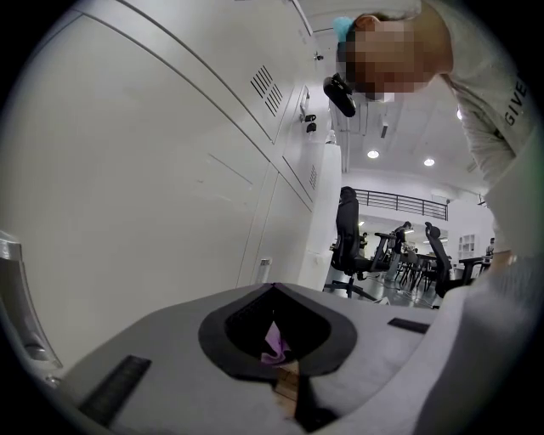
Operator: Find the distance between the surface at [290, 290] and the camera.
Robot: I'd estimate 9.3 cm.
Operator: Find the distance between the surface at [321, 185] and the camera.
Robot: I'd estimate 49.0 cm.
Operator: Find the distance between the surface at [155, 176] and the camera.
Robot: I'd estimate 6.9 cm.
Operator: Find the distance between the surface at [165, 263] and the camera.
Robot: I'd estimate 8.2 cm.
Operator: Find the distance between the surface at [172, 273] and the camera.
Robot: I'd estimate 8.7 cm.
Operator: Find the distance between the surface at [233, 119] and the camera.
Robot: I'd estimate 11.3 cm.
